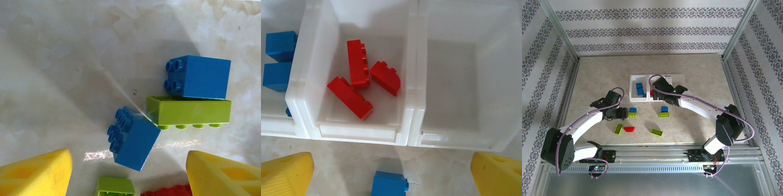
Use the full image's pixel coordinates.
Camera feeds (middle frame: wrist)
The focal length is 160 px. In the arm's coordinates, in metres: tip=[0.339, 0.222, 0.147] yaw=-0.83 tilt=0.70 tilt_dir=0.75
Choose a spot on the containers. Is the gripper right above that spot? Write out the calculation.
Containers: pixel (412, 81)
Spot straight below the gripper: (392, 148)
Error right in the picture: about 0.022 m
Error up in the picture: about 0.070 m
Picture right, in the arm's axes = (cos(yaw), sin(yaw)) = (cos(-0.83), sin(-0.83)) = (0.675, -0.738)
Picture up, in the arm's axes = (-sin(yaw), cos(yaw)) = (0.738, 0.675)
Move = error right * picture right + error up * picture up = 0.022 * (0.675, -0.738) + 0.070 * (0.738, 0.675) = (0.067, 0.031) m
New position = tip + move = (0.339, 0.222) + (0.067, 0.031) = (0.406, 0.253) m
Length of the move = sqrt(0.067^2 + 0.031^2) = 0.074 m
Lined up (within 0.02 m)? 0.074 >= 0.02, so no
